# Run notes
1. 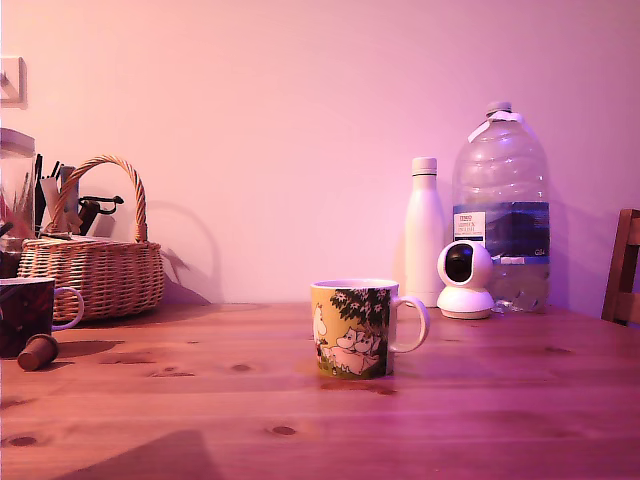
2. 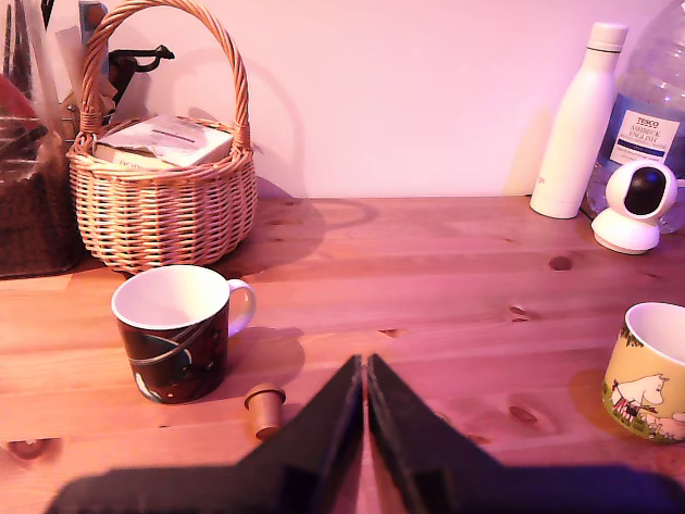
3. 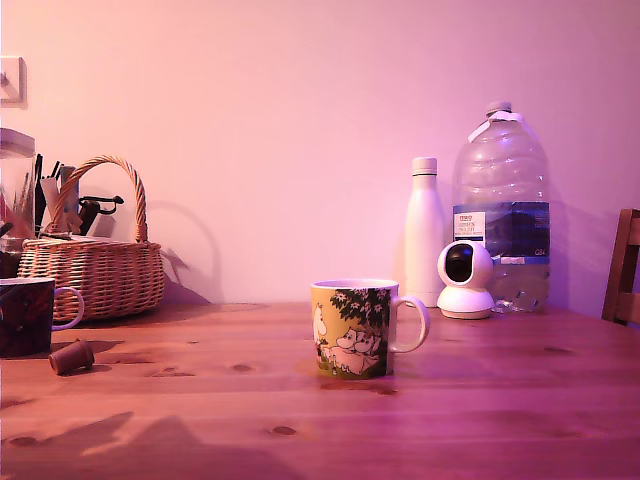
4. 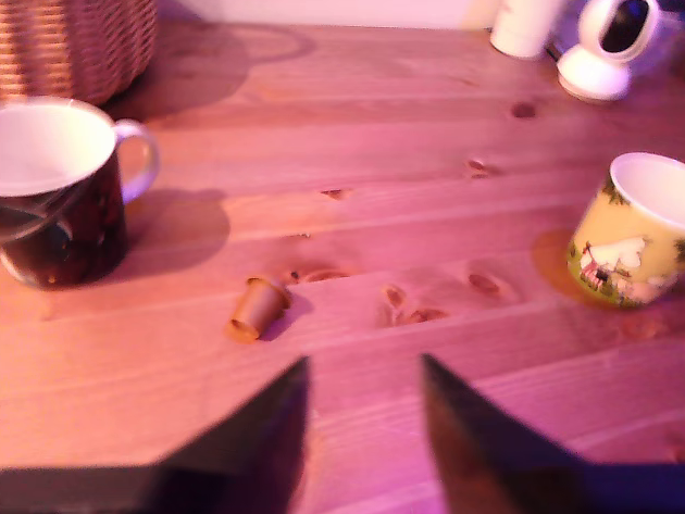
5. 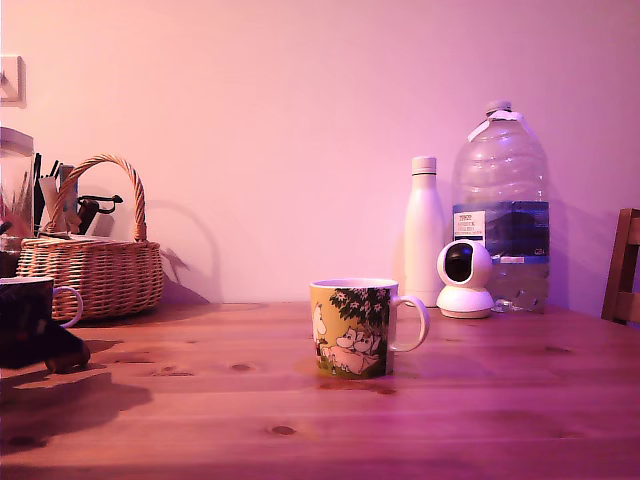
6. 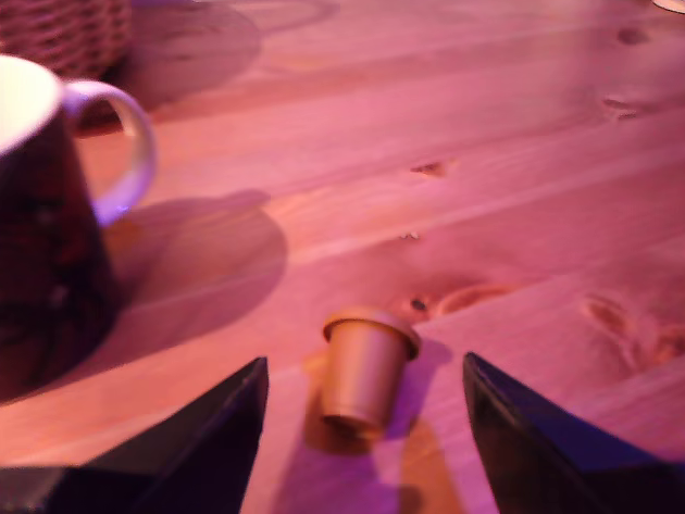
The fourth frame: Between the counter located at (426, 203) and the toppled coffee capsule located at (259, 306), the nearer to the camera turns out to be the toppled coffee capsule.
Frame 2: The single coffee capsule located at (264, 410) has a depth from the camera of 35.5 cm.
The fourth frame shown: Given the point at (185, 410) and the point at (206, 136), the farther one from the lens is the point at (206, 136).
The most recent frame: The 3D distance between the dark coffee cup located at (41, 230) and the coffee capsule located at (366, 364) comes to 9.2 cm.
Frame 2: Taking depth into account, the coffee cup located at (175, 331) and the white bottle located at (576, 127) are 55.6 cm apart.
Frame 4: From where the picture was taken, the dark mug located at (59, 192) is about 23.8 cm away.
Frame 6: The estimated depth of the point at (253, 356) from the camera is 16.1 cm.
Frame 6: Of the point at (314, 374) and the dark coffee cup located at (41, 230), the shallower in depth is the dark coffee cup located at (41, 230).
